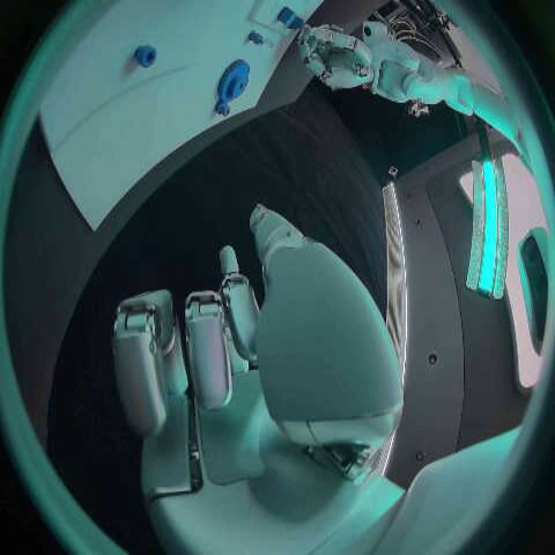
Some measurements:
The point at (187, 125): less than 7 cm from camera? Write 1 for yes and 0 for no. 0
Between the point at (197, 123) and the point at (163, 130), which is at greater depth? the point at (197, 123)
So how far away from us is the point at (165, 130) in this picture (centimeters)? 13.2 cm
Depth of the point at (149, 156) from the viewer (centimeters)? 13.6 cm
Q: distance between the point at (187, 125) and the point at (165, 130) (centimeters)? 4.3 cm
